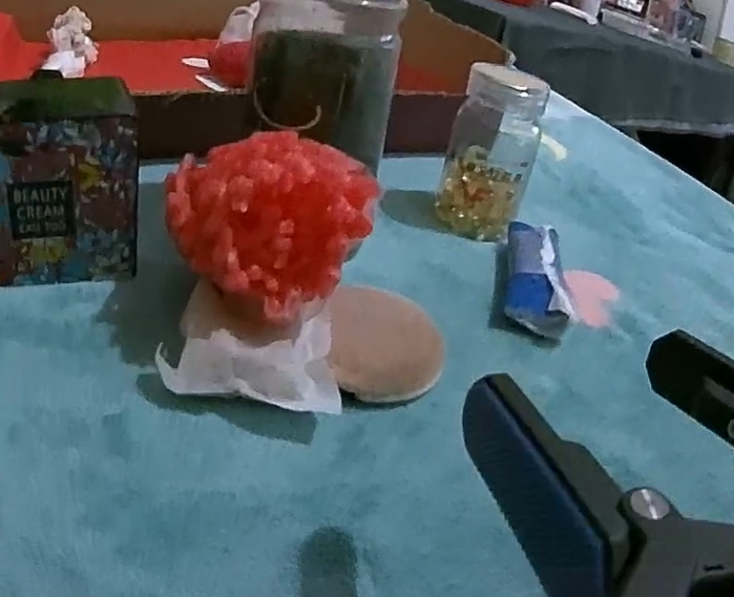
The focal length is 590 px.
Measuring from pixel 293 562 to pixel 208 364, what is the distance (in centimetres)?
6.2

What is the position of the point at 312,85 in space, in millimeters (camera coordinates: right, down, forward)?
(-17, -72, 191)

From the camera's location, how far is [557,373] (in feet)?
0.69

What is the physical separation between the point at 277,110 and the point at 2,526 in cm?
16.1

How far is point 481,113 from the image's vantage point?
25.6 centimetres

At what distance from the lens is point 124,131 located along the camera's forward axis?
166 mm

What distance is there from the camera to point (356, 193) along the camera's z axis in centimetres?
15.8

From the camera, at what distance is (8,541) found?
111 millimetres

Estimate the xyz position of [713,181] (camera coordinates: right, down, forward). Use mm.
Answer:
(1107, -305, 1578)

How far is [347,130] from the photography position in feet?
0.67

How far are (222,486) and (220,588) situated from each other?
0.03 m

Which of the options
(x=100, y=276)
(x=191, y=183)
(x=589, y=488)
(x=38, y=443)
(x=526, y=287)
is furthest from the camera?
(x=526, y=287)

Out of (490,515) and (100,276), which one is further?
(100,276)

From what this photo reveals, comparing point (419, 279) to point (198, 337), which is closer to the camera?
point (198, 337)

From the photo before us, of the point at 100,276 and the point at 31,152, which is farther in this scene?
the point at 100,276

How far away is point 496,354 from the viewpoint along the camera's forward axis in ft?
0.70

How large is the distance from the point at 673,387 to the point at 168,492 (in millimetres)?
136

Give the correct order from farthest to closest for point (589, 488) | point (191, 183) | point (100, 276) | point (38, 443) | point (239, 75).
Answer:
point (239, 75) > point (100, 276) > point (191, 183) > point (38, 443) > point (589, 488)

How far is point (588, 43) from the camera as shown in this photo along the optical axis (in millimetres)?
954

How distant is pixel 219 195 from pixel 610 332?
177 millimetres

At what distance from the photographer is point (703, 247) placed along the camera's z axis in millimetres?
336

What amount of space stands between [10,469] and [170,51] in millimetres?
411

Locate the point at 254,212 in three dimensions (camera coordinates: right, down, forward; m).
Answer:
(-0.030, -0.023, 0.153)
